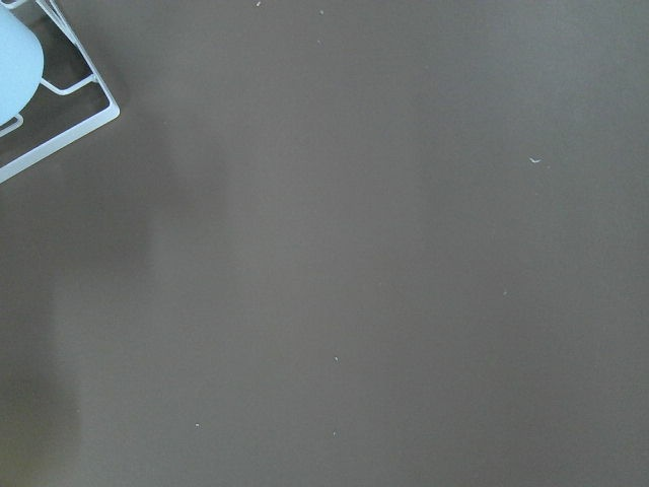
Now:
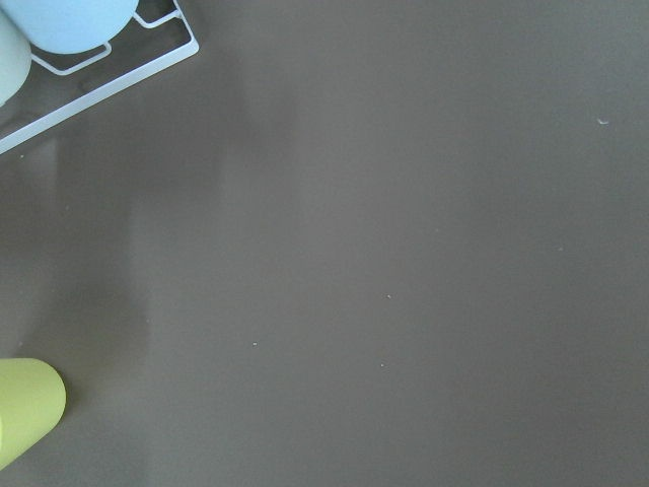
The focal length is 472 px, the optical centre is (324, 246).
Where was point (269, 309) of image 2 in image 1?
[212, 384]
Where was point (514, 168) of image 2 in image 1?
[453, 213]
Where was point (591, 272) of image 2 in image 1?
[540, 312]
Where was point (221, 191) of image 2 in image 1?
[152, 261]
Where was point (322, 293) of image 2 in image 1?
[269, 361]
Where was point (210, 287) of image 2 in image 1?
[146, 366]
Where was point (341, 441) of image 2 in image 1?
out of view
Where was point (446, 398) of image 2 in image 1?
[408, 459]
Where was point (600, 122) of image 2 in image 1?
[533, 160]
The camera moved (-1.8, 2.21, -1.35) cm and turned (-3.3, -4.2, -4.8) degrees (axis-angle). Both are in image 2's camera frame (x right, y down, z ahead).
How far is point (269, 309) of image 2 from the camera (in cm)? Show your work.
In image 1: (212, 384)
Lens distortion: small
Corrected for the turn = (212, 384) rotated by (3.3, 4.2, 4.8) degrees = (240, 345)
Disparity in y = 345 - 309 = 36 px
Pixels from centre = 345 - 246 = 99 px
Depth = (focal length * move down - pixels from centre * move ahead) / disparity = (472 * 2.21 - 99 * (-1.35)) / 36 = (1043.12 - (-133.65)) / 36 = 1176.77 / 36 = 32.7 cm
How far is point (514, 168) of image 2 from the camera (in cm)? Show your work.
In image 1: (453, 213)
Lens distortion: small
Corrected for the turn = (453, 213) rotated by (3.3, 4.2, 4.8) degrees = (495, 197)
Disparity in y = 197 - 168 = 29 px
Pixels from centre = 197 - 246 = -49 px
Depth = (focal length * move down - pixels from centre * move ahead) / disparity = (472 * 2.21 - (-49) * (-1.35)) / 29 = (1043.12 - 66.15) / 29 = 976.97 / 29 = 33.7 cm
